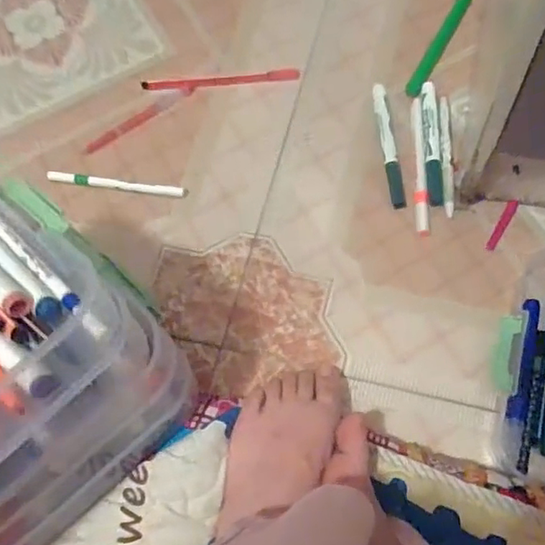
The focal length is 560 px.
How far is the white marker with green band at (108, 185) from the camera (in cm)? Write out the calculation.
Edge pixels: (46, 175), (186, 194)
Physical size ≈ 14.2 cm
Size in pixels = √((186 − 46)² + (194 − 175)²) = 141 px
Distance from the camera = focal length × physical size ÷ size in pixels = 560 × 14.2 ÷ 141 = 56.4 cm
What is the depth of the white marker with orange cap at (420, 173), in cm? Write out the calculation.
Edge pixels: (414, 98), (423, 234)
Physical size ≈ 13.8 cm
Size in pixels = √((423 − 414)² + (234 − 98)²) = 136 px
Distance from the camera = focal length × physical size ÷ size in pixels = 560 × 13.8 ÷ 136 = 56.8 cm
